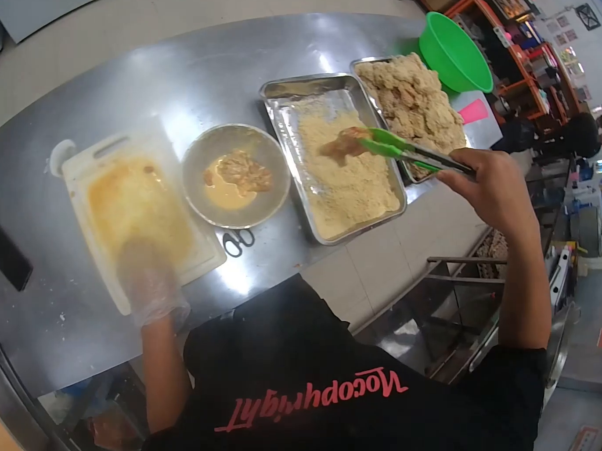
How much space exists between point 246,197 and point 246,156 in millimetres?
86

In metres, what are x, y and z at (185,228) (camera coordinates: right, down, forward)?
(-0.219, 0.004, 0.480)

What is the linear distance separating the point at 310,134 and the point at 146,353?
0.560 meters

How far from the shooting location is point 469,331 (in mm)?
1751

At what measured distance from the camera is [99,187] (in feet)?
1.377

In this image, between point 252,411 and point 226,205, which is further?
point 226,205

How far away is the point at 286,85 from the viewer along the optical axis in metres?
0.595

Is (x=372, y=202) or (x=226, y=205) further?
(x=372, y=202)

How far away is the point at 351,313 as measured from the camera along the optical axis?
1.527 metres

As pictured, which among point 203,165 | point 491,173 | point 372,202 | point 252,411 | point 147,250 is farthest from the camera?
point 372,202

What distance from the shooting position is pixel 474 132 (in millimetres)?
996

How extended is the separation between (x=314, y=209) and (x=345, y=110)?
0.290 m

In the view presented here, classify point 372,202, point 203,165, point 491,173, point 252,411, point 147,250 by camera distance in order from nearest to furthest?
point 252,411 < point 491,173 < point 147,250 < point 203,165 < point 372,202

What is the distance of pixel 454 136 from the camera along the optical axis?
0.609m

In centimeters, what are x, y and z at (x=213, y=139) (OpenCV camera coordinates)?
(-16.2, -16.5, 47.4)

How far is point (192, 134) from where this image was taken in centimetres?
51.9

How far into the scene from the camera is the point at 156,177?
18.53 inches

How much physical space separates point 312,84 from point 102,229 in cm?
58.3

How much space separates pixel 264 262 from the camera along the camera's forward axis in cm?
55.1

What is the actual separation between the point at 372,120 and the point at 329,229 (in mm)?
312

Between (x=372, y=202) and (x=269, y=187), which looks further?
(x=372, y=202)

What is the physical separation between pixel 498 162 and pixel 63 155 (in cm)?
74.3

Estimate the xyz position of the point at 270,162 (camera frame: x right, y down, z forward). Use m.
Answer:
(-0.059, -0.125, 0.522)
